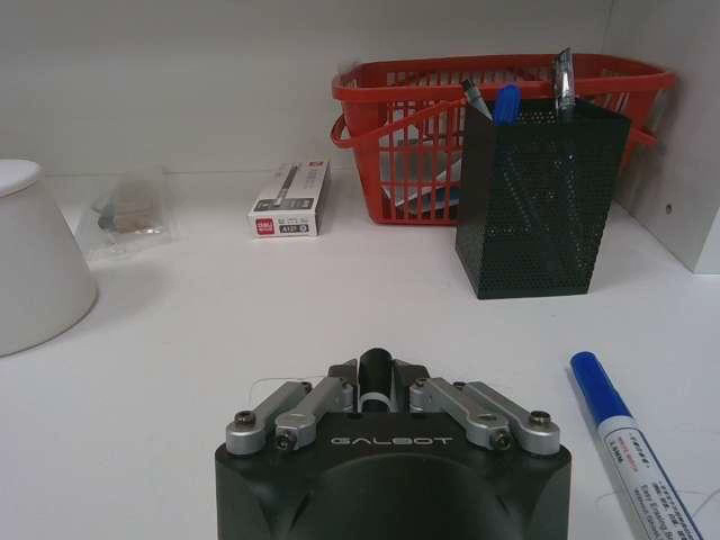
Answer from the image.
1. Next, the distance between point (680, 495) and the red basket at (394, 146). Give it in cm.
~26.3 cm
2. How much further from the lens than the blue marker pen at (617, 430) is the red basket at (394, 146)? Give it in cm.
~15.6 cm
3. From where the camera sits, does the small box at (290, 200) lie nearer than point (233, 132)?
yep
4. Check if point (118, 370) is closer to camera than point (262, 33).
yep
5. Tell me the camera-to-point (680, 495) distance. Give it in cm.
~16.7 cm
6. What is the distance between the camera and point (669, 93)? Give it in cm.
~32.4 cm
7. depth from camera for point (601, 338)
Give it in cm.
~24.5 cm
